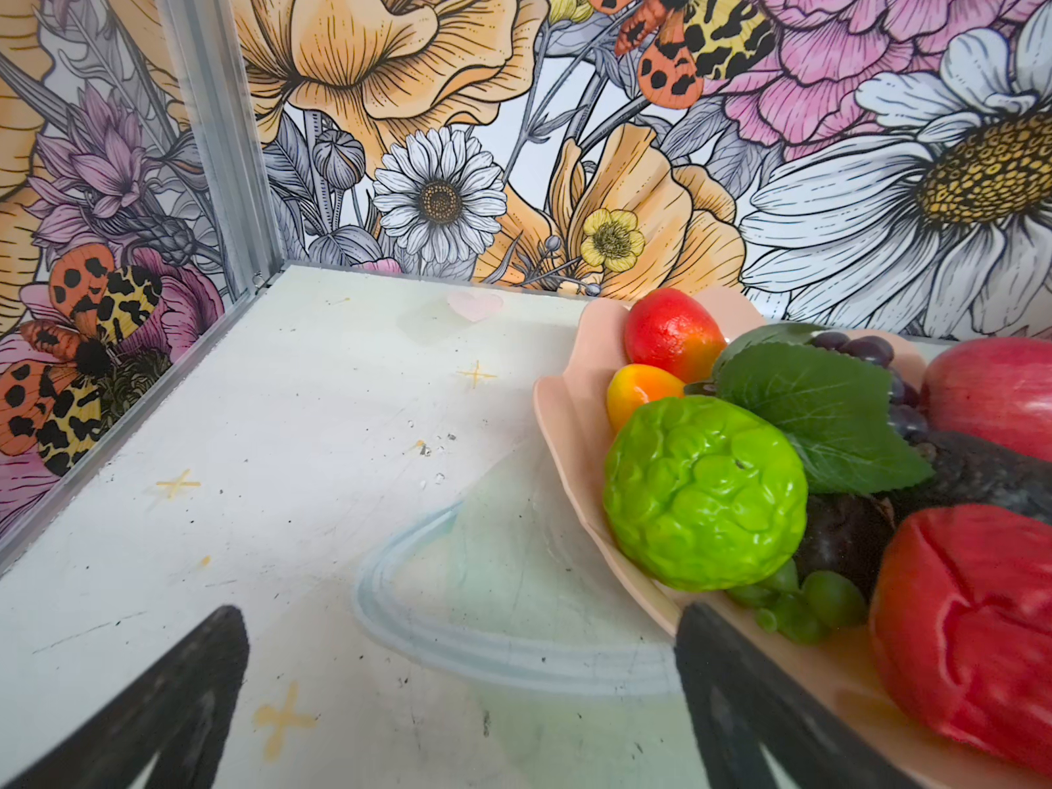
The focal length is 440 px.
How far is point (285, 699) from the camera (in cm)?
17.7
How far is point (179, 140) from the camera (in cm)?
36.3
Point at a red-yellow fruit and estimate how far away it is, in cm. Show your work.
Pixel: (644, 384)
Endpoints: (607, 407), (668, 372)
Span in the image = √((668 - 607)² + (407 - 372)²) = 70 px
Actual span ≈ 3.7 cm
Depth = focal length · actual span / span in the image = 440 · 3.7 / 70 = 23.3 cm
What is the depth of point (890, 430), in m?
0.164
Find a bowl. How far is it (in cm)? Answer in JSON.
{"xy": [582, 390], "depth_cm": 25.4}
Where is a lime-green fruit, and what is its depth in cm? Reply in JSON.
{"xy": [705, 491], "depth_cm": 15.3}
